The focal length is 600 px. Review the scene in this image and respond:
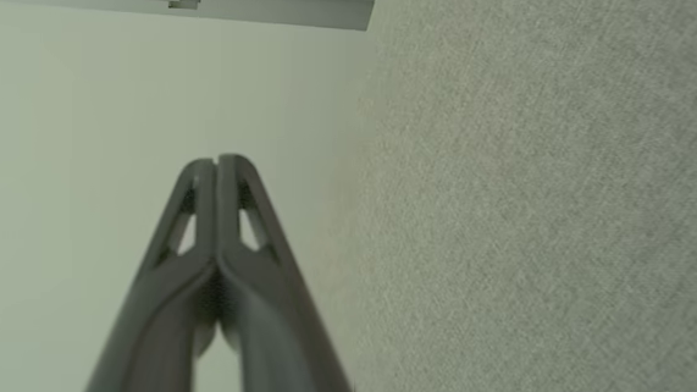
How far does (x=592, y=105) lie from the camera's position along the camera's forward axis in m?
0.220

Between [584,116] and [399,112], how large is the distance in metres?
0.146

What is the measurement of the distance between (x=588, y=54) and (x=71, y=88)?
0.677 m

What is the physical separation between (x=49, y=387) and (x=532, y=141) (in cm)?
114.8

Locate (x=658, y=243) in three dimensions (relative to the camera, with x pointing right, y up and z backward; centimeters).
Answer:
(8.6, -1.2, -19.8)

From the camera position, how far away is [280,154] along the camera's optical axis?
2.871 feet

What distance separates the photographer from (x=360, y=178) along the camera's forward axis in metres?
0.419

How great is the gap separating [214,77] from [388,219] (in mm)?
481

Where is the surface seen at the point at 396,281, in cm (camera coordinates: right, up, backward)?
(2.4, -4.6, -35.4)

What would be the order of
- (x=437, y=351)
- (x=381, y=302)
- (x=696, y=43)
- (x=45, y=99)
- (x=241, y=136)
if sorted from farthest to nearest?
(x=241, y=136), (x=45, y=99), (x=381, y=302), (x=437, y=351), (x=696, y=43)

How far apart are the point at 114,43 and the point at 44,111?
0.144m

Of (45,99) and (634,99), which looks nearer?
(634,99)

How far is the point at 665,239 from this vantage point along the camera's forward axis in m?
0.196

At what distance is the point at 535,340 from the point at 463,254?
53mm

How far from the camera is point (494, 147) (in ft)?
0.882

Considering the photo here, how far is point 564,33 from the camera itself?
0.763 feet

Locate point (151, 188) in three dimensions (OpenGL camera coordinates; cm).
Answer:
(-28.8, 0.7, -86.1)

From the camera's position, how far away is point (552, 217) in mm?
237

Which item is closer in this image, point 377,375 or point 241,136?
point 377,375

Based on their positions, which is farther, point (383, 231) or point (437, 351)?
point (383, 231)

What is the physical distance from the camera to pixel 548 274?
0.788ft

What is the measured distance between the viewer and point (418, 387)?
326 mm

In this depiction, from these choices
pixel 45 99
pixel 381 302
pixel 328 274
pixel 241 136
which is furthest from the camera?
pixel 241 136
